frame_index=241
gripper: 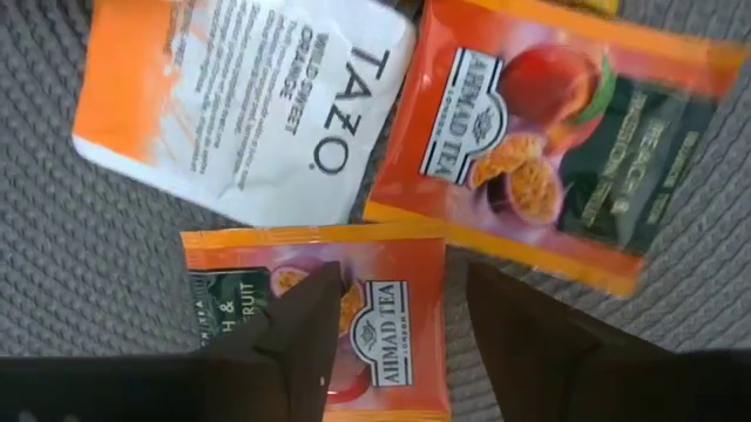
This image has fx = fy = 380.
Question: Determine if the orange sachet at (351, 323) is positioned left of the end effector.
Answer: yes

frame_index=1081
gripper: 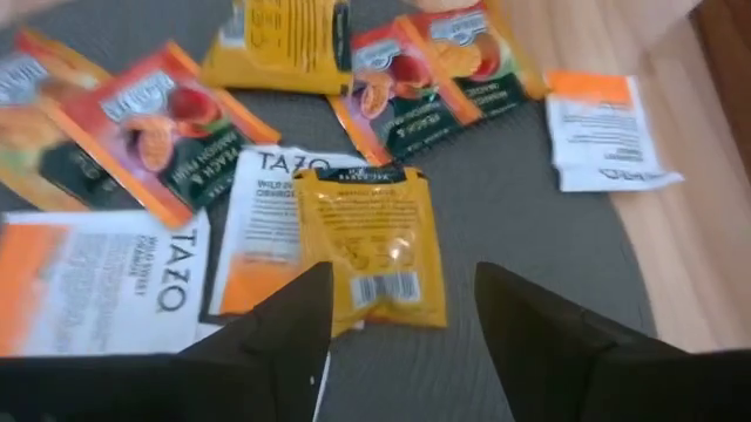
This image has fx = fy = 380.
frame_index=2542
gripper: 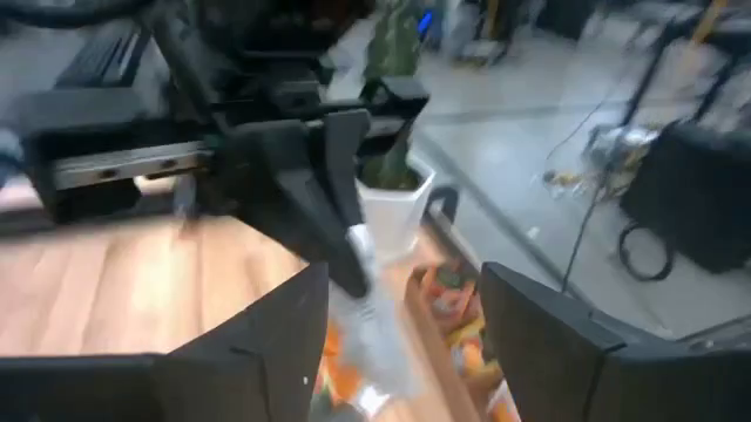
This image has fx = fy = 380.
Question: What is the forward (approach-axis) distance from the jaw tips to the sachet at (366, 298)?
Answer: 4.0 cm

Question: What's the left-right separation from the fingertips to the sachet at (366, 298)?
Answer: 1.3 cm left

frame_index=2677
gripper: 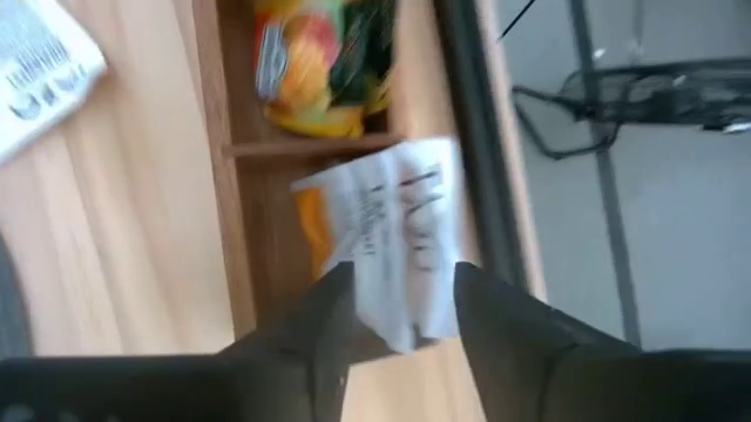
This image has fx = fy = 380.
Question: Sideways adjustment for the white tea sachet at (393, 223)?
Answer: 0.3 cm left

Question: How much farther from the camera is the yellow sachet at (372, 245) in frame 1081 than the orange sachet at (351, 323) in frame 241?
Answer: 5.0 cm

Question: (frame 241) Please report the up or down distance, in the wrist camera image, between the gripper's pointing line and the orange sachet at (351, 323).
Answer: 1.4 cm down

